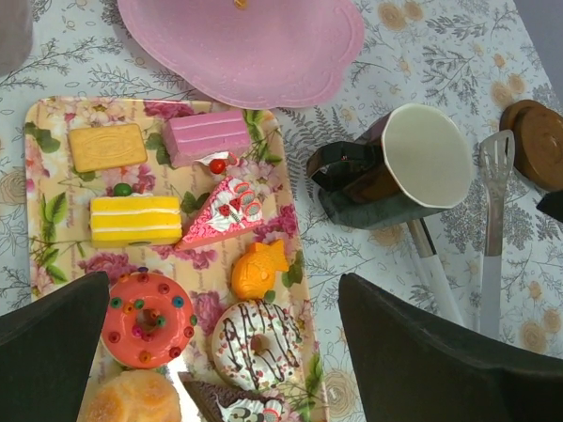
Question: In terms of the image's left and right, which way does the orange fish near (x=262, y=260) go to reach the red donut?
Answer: Left

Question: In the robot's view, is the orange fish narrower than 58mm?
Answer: Yep

